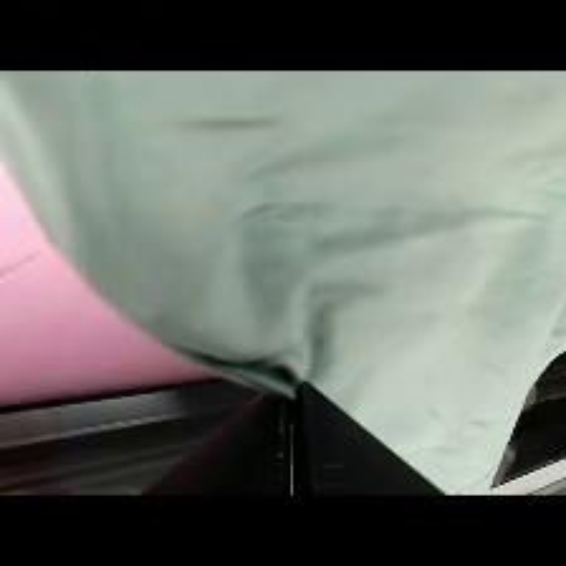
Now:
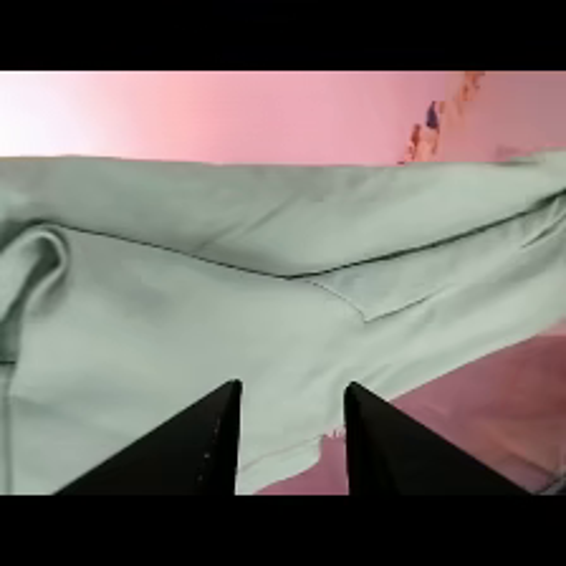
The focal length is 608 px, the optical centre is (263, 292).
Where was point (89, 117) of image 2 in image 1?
out of view
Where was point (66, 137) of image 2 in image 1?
out of view
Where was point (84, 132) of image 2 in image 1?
out of view
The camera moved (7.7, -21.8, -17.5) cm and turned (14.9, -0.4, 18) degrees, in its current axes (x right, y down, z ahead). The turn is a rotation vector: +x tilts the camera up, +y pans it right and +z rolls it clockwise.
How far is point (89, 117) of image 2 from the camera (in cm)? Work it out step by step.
Match in image 1: out of view, so can't triangulate
Estimated depth ≈ 26.5 cm
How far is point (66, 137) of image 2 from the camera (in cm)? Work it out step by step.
Match in image 1: out of view, so can't triangulate
Estimated depth ≈ 26.0 cm
